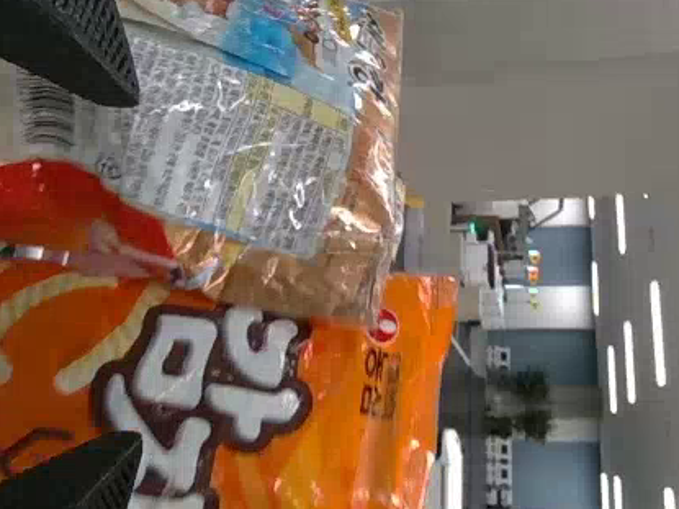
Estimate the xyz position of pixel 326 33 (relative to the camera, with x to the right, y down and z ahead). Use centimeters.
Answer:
(-0.5, -8.9, 26.1)

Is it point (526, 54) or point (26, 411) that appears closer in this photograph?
point (26, 411)

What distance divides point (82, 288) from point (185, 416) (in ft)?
0.190

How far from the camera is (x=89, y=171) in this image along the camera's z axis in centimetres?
21.9

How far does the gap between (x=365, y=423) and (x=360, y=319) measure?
37 millimetres

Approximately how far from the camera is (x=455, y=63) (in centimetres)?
151.7

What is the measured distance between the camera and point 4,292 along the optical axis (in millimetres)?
228

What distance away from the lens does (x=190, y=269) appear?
0.749ft

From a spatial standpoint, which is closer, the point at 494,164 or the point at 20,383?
the point at 20,383

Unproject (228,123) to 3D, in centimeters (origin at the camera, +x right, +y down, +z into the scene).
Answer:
(-3.8, -4.5, 22.8)

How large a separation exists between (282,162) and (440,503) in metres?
3.687

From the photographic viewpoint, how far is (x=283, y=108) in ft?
0.769

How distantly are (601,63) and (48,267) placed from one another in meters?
1.427

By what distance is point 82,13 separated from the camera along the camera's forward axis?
133mm

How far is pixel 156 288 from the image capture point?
23.4 centimetres

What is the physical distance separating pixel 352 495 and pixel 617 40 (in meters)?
1.447

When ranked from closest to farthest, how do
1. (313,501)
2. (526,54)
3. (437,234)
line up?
1. (313,501)
2. (526,54)
3. (437,234)

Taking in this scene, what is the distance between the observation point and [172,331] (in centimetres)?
22.4

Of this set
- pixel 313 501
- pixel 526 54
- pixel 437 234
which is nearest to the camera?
pixel 313 501

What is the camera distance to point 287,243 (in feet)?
0.759

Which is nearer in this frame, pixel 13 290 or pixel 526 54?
pixel 13 290

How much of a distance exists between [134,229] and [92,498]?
110 mm

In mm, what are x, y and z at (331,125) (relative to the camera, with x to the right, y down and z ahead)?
(-3, -47, 239)
